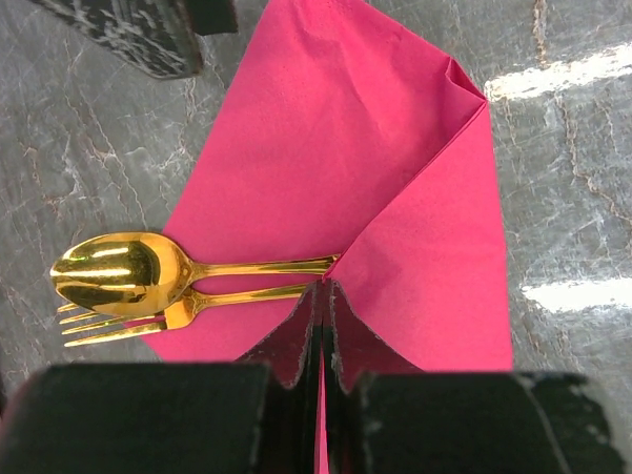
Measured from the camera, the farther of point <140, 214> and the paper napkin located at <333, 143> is point <140, 214>.
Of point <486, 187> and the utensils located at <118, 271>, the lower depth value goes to point <486, 187>.
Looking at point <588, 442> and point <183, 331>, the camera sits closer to point <588, 442>.
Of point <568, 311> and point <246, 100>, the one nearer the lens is point <568, 311>.
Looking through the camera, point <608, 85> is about 141 millimetres away.
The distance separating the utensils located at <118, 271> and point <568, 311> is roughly 193 millimetres.
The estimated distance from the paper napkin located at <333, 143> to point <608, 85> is 101 millimetres.
